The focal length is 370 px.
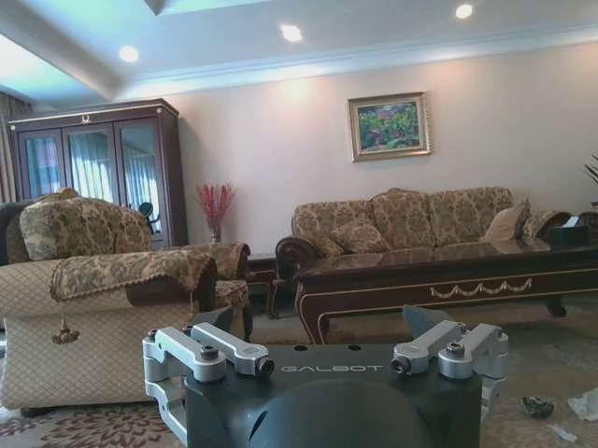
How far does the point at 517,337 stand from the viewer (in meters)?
2.04

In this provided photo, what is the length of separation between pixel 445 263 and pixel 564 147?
2.99 meters

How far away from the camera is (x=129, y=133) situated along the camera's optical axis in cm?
351.4

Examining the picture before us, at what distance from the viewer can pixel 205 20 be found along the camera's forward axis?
3.02m

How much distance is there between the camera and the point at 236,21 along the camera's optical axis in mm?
3097

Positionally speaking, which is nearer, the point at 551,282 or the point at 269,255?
the point at 551,282

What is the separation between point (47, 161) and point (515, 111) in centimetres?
469.1

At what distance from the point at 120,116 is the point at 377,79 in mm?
2567

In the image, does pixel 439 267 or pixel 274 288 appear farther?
pixel 274 288

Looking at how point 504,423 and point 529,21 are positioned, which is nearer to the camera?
point 504,423

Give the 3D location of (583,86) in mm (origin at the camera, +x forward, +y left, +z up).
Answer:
(3666, -2814, 1443)

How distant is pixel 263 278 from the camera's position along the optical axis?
117.73 inches

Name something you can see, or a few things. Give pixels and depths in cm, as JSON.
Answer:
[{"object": "table", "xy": [449, 275], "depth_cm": 168.9}]

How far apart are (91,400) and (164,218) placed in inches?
84.26

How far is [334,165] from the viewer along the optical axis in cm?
380.6

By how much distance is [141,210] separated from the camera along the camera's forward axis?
3502 millimetres

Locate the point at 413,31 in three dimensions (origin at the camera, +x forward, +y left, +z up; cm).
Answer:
(353.3, -107.5, 192.3)

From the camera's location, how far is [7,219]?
5.207ft
